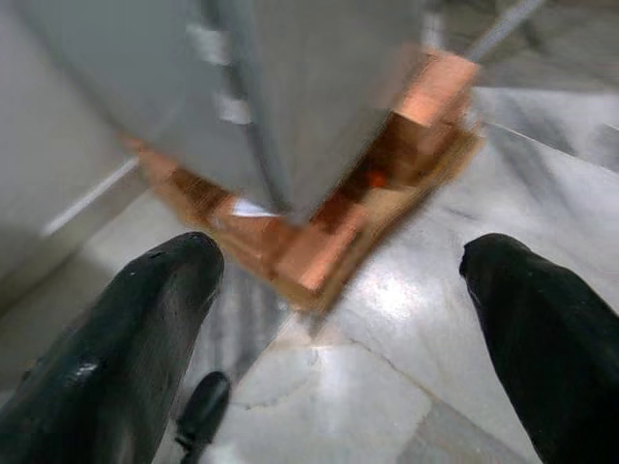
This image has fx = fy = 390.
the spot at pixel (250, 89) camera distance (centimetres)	36.7
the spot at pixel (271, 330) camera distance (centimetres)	74.4
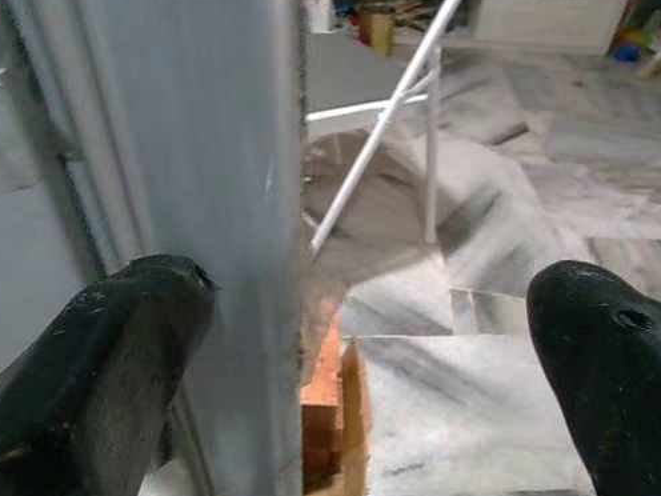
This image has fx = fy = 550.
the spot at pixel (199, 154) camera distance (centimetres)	8.9
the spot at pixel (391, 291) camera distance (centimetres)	111.6
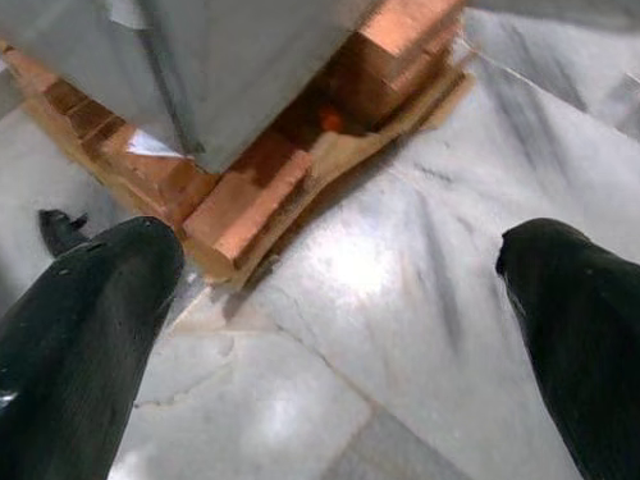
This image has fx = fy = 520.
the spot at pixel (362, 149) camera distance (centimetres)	81.6
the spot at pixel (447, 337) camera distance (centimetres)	75.7
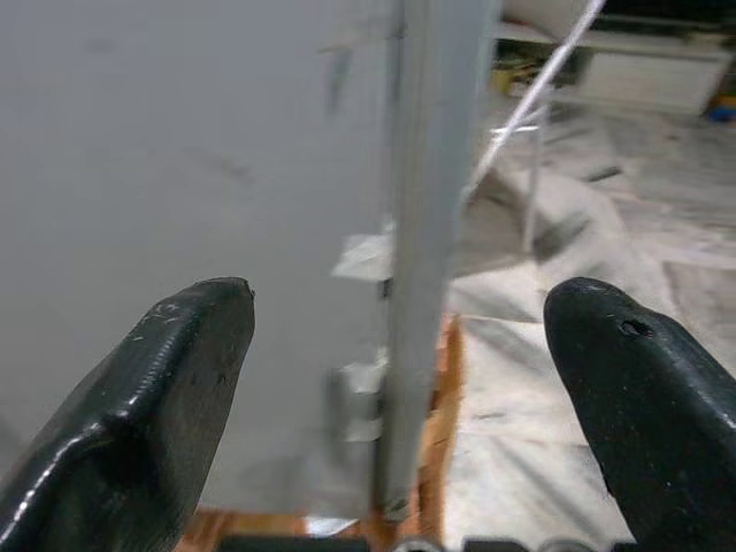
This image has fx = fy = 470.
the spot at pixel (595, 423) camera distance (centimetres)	8.4
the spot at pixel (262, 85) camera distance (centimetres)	21.1
